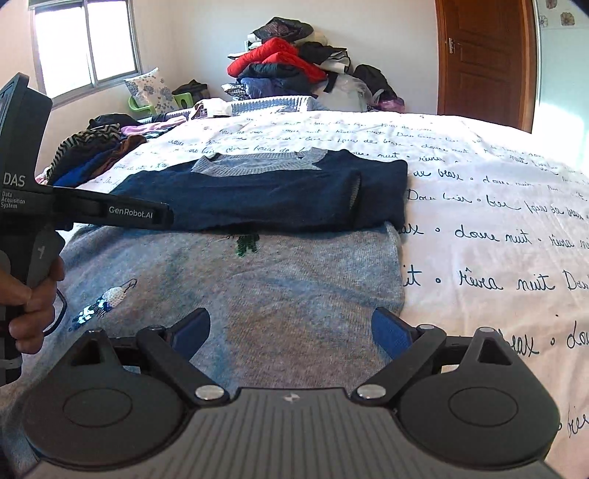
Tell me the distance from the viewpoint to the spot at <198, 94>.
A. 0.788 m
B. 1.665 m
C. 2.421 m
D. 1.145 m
C. 2.421 m
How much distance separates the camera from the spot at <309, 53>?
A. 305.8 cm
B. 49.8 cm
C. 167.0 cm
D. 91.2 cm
C. 167.0 cm
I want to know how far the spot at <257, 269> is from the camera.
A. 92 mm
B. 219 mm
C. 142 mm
B. 219 mm
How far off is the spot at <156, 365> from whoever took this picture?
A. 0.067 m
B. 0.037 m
A. 0.067 m
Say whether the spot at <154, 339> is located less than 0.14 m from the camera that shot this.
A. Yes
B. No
A. Yes
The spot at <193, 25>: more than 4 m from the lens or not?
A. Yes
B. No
B. No
